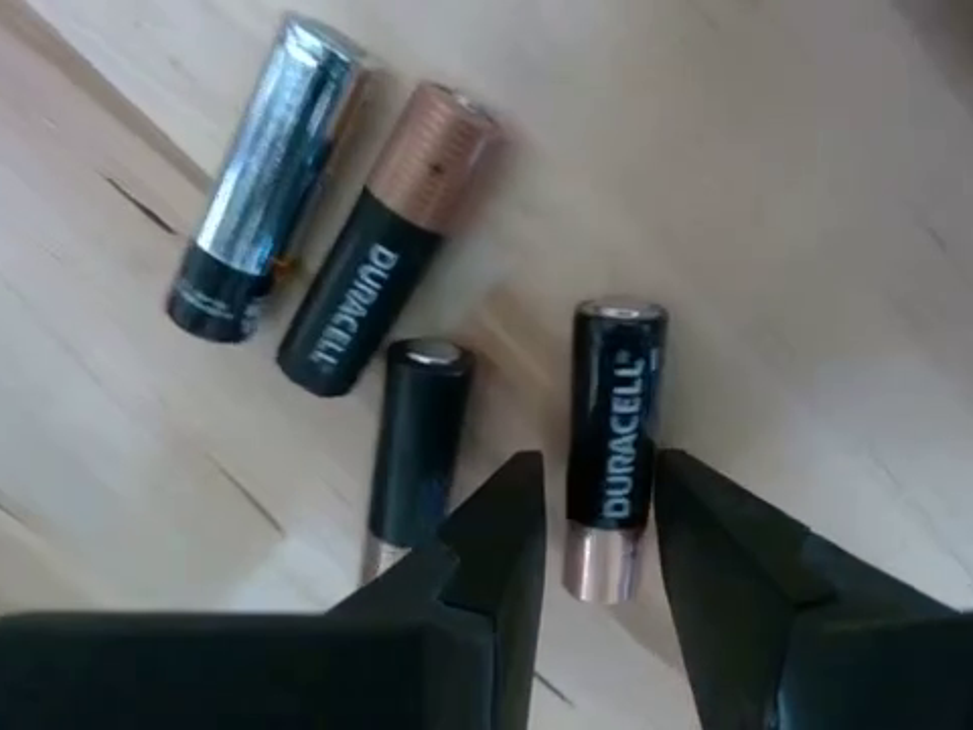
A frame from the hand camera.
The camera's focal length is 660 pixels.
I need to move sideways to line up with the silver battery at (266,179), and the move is 46mm to the left.
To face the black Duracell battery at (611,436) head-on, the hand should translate 1mm to the right and 13mm up.
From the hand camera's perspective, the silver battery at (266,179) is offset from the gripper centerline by 49mm up.
